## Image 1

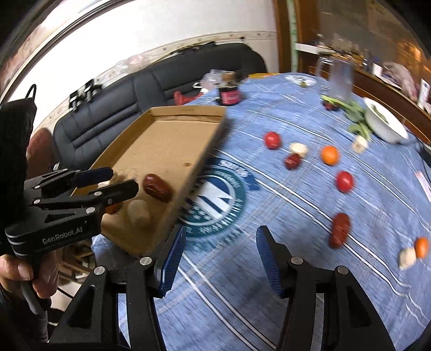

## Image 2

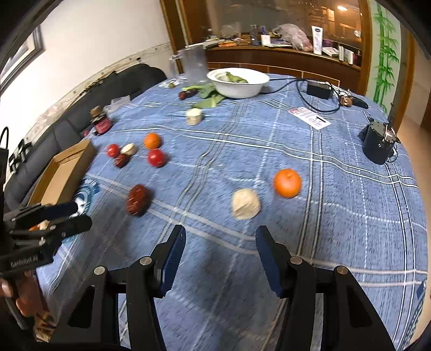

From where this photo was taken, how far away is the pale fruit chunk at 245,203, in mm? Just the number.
160

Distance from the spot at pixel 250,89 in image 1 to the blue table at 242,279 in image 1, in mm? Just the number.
477

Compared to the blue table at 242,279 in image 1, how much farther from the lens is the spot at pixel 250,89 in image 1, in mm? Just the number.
279

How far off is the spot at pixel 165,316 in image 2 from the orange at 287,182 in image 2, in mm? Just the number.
189

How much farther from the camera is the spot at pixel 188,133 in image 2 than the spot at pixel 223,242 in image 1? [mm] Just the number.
113

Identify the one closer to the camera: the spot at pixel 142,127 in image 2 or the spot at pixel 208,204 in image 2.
spot at pixel 208,204 in image 2

